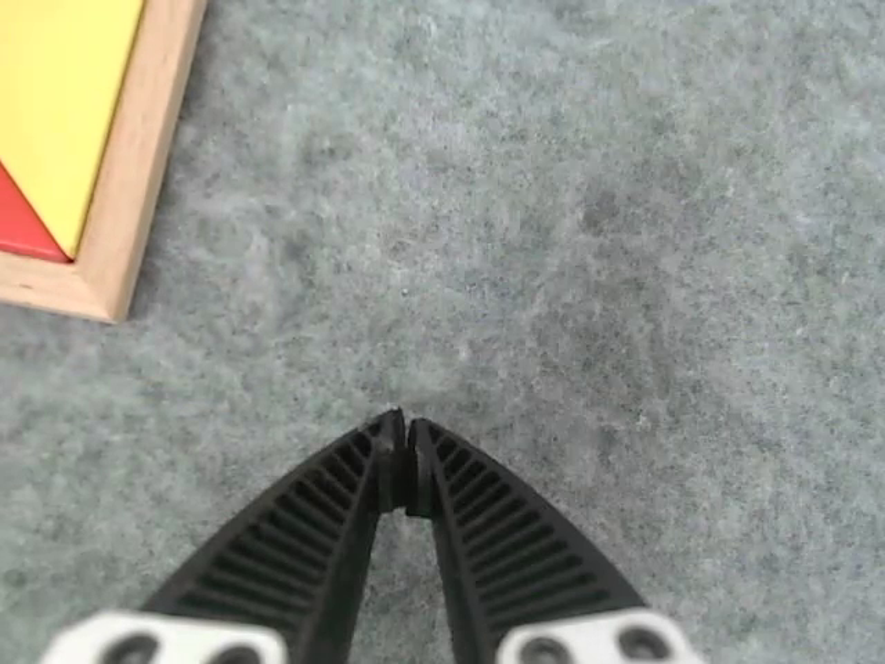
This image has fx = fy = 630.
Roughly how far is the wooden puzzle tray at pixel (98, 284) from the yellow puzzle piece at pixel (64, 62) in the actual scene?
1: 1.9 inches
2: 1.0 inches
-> 1
